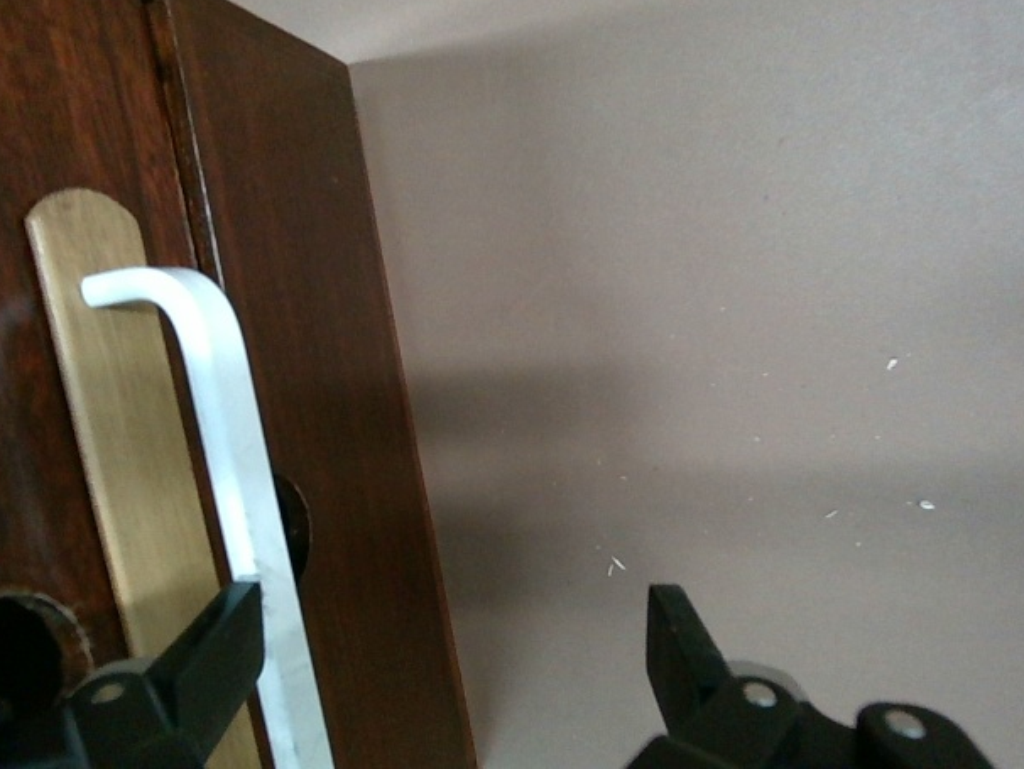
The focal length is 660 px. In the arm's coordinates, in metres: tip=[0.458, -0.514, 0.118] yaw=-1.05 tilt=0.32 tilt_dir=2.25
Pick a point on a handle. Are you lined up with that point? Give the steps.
Handle: pixel (203, 382)
Going straight down, the gripper lands at: (565, 472)
Gap right in the picture ≈ -0.048 m
Gap up in the picture ≈ 0.062 m
Picture right, in the arm's axes = (cos(yaw), sin(yaw)) = (cos(-1.05), sin(-1.05)) = (0.498, -0.867)
Picture up, in the arm's axes = (-sin(yaw), cos(yaw)) = (0.867, 0.498)
Move = gap right × picture right + gap up × picture up = -0.048 × (0.498, -0.867) + 0.062 × (0.867, 0.498) = (0.030, 0.072) m
Target = tip + move = (0.458, -0.514) + (0.030, 0.072) = (0.488, -0.442) m
Length of the move = √(0.030² + 0.072²) = 0.078 m
Lined up (within 0.02 m)? 0.078 ≥ 0.02, so no
